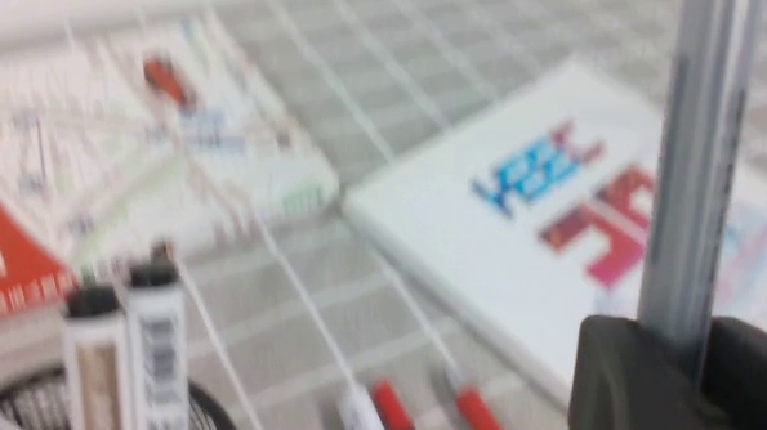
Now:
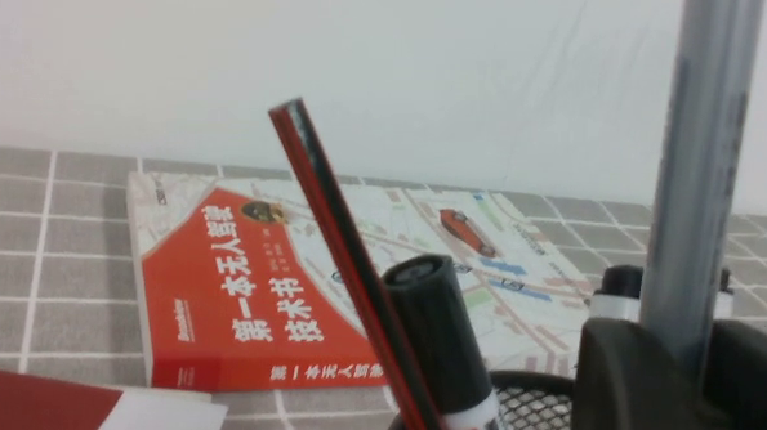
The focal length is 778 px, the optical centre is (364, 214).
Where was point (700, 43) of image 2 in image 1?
moved
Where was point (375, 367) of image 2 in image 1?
[62, 280]
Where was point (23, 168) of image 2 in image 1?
out of view
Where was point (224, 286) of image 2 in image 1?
out of view
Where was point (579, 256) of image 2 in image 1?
[293, 76]
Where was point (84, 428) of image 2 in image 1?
out of view
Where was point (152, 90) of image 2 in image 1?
out of view
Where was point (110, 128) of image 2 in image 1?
out of view
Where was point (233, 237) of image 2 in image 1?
out of view
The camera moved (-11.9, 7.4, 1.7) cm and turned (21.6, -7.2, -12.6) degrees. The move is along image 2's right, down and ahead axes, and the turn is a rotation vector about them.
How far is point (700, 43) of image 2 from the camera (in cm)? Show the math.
Same point in image 1: it moved, so can't triangulate
Depth by eye ≈ 10.3 cm
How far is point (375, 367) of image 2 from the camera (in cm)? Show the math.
Same point in image 1: (62, 280)
Lens distortion: small
With the camera's turn undone = (62, 280) rotated by (-21.6, 7.2, 12.6) degrees = (107, 524)
Parallax in x = 107 − 375 = -268 px
Pixels from centre = 107 − 364 = -257 px
Depth = (focal length × move right − pixels from centre × move ahead) / parallax = (778 × (-11.9) − (-257) × 1.7) / (-268) = (-9258.2 − (-436.9)) / (-268) = -8821.3 / (-268) = 32.9 cm
